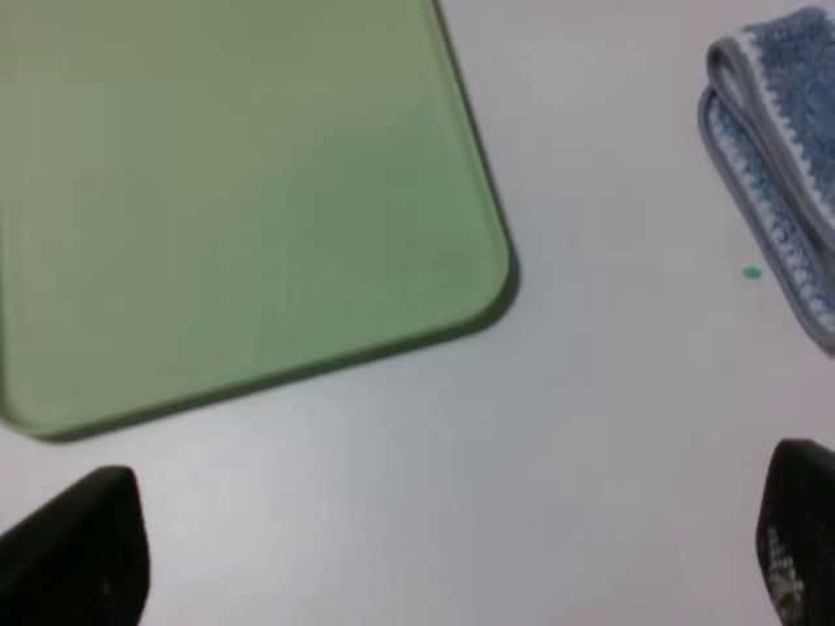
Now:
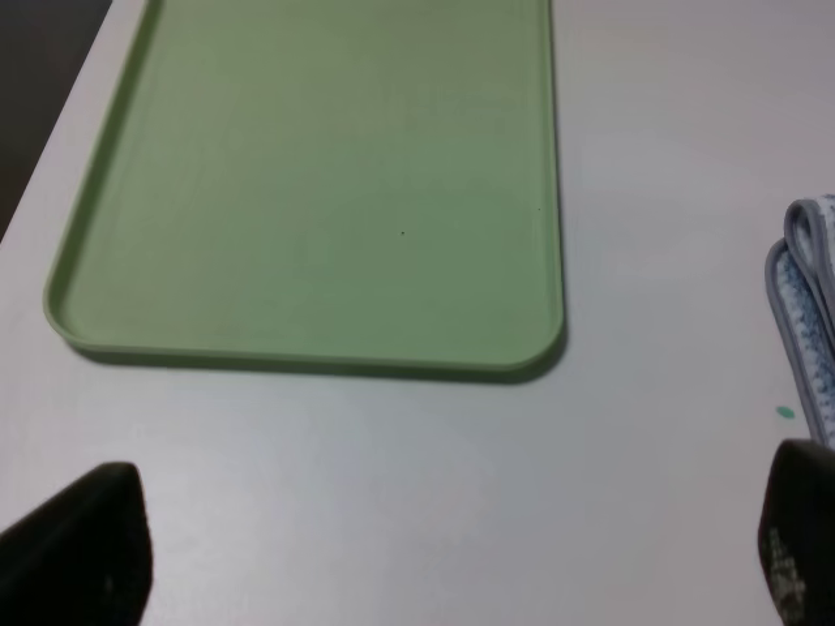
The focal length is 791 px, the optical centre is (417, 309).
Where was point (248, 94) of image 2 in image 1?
[108, 96]
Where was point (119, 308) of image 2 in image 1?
[61, 379]
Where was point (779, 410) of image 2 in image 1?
[745, 272]
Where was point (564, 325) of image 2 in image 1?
[511, 251]
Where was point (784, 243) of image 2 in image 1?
[712, 89]
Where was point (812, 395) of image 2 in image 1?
[774, 249]
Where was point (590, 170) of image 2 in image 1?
[491, 67]
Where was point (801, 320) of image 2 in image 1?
[747, 170]
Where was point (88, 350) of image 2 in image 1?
[48, 435]
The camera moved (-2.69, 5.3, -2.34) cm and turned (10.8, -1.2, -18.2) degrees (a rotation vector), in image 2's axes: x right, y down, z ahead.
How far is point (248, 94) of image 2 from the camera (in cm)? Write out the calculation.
Match in image 1: (108, 96)
Lens distortion: small
Without the rotation = (108, 96) rotated by (-10.8, 1.2, 18.2) degrees = (194, 170)
Disparity in y = 170 - 94 = 76 px
Pixels from centre = 170 - 309 = -139 px
Depth = (focal length · move down - pixels from centre · move ahead) / disparity = (791 · 5.3 - (-139) · (-2.34)) / 76 = (4192.3 - 325.26) / 76 = 3867.04 / 76 = 50.9 cm
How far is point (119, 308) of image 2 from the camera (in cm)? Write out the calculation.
Match in image 1: (61, 379)
Lens distortion: small
Without the rotation = (61, 379) rotated by (-10.8, 1.2, 18.2) degrees = (46, 414)
Disparity in y = 414 - 308 = 106 px
Pixels from centre = 414 - 309 = 105 px
Depth = (focal length · move down - pixels from centre · move ahead) / disparity = (791 · 5.3 - 105 · (-2.34)) / 106 = (4192.3 - (-245.7)) / 106 = 4438 / 106 = 41.9 cm
